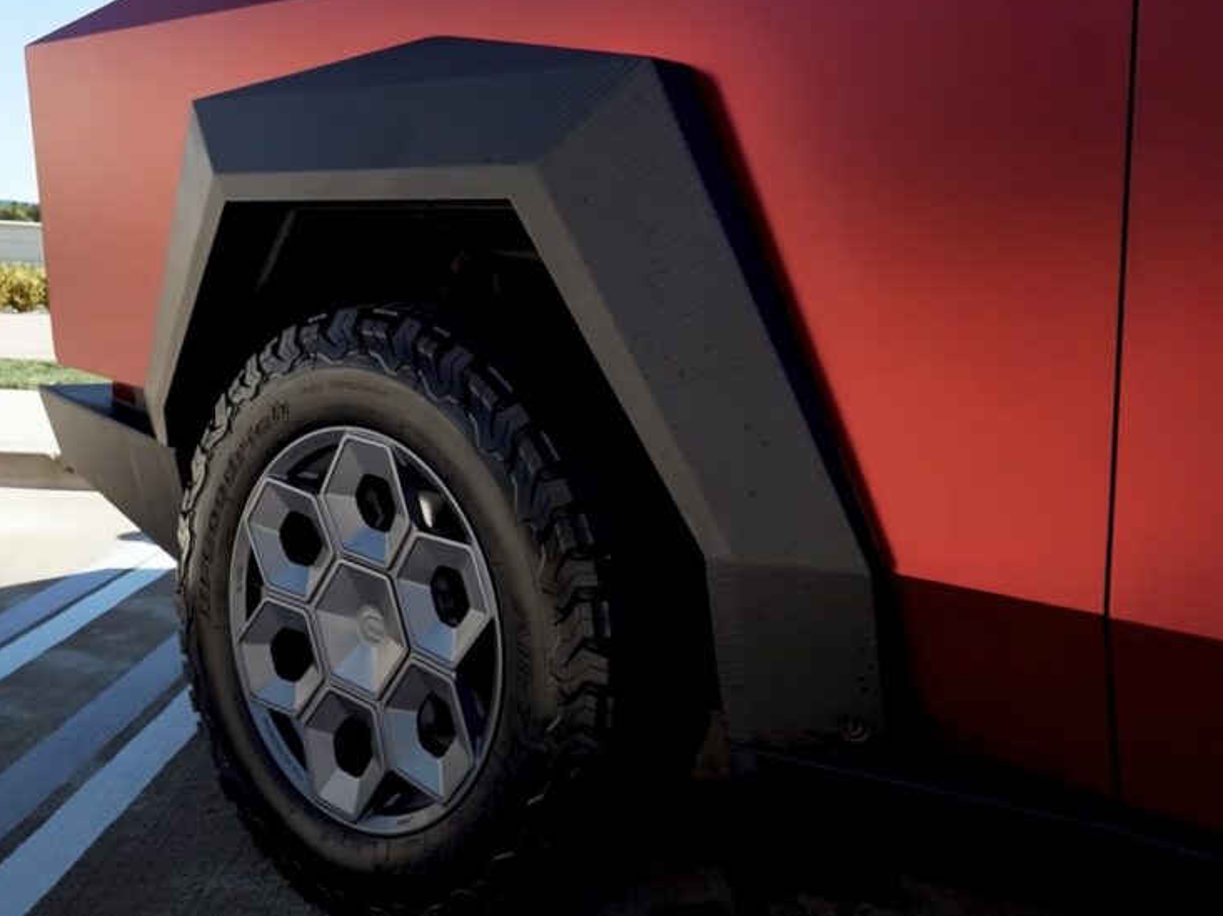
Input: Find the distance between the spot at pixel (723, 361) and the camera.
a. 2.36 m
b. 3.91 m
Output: a.
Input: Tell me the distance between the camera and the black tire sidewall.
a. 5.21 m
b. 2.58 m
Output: b.
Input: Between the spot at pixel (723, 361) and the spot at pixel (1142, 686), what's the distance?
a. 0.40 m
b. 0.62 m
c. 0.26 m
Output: b.
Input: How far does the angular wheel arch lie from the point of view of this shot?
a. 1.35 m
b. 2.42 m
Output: b.
